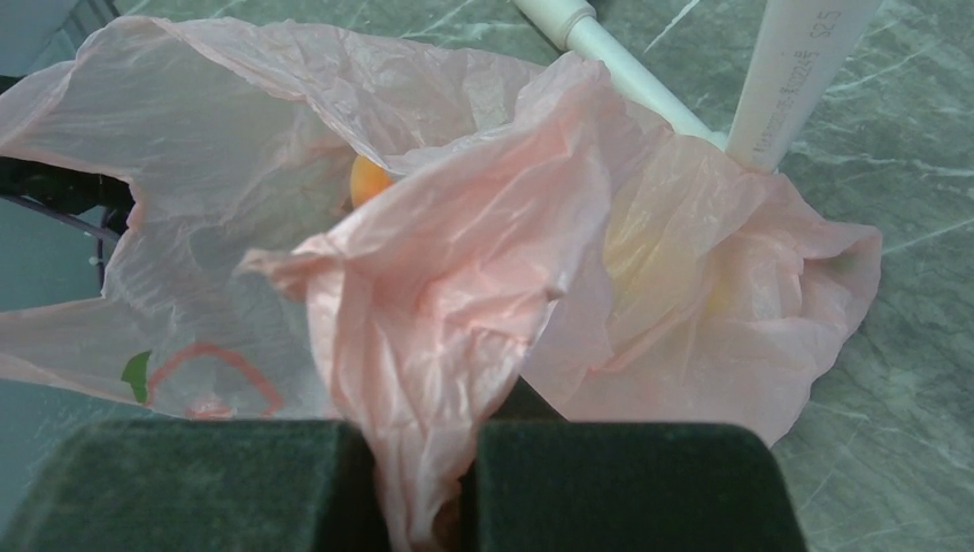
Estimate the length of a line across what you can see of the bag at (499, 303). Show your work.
True size ≈ 38.9 cm
Endpoints: (112, 258), (841, 343)
Apparent size = sqrt((841 - 112)^2 + (343 - 258)^2) = 734 px
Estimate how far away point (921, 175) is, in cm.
27.8
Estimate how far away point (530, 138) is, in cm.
10.1
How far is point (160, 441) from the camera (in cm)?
3.2
